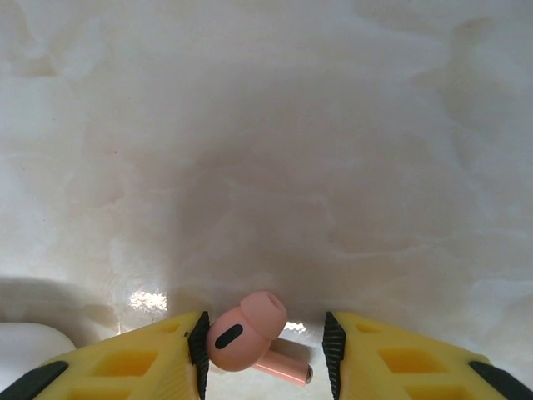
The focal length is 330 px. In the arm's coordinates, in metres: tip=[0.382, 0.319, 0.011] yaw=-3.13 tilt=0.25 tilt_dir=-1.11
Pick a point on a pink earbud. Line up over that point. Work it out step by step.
Pink earbud: at (243, 332)
Going straight down, the gripper lands at: (268, 327)
Error right in the image ~ -0.006 m
Error up in the image ~ 0.004 m
Image right, in the arm's axes = (cos(yaw), sin(yaw)) = (cos(-3.13), sin(-3.13)) = (-1.000, -0.012)
Image up, in the arm's axes = (-sin(yaw), cos(yaw)) = (0.012, -1.000)
Move = error right * image right + error up * image up = -0.006 * (-1.000, -0.012) + 0.004 * (0.012, -1.000) = (0.006, -0.004) m
New position = tip + move = (0.382, 0.319) + (0.006, -0.004) = (0.388, 0.315) m
Distance to move = sqrt(0.006**2 + (-0.004)**2) = 0.007 m
Lined up to begin with (within 0.02 m)? 0.007 < 0.02, so yes
